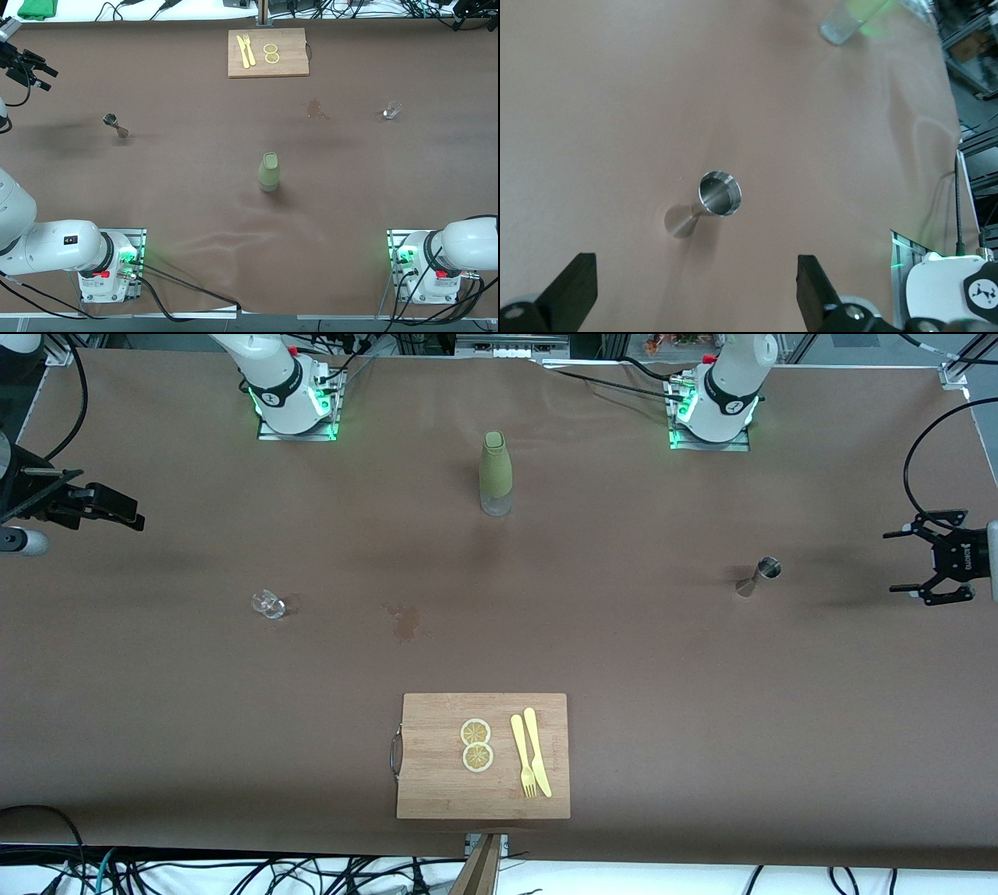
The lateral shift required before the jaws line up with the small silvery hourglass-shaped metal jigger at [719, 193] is 0.9 cm to the right.
